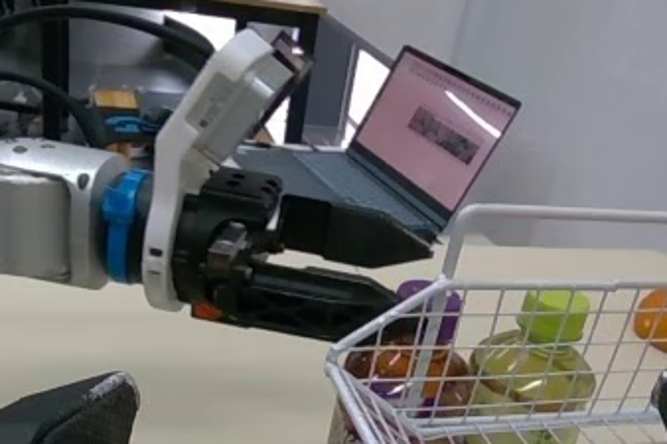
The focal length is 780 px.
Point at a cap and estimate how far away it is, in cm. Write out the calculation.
Pixel: (557, 312)
Edges: (519, 316), (587, 316)
Apparent size = 587 - 519 = 68 px
Actual size ≈ 2.9 cm
Distance = focal length * actual size / apparent size = 780 * 2.9 / 68 = 33.3 cm
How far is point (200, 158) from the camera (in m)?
0.310
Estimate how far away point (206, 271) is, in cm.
31.5
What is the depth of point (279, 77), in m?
0.298
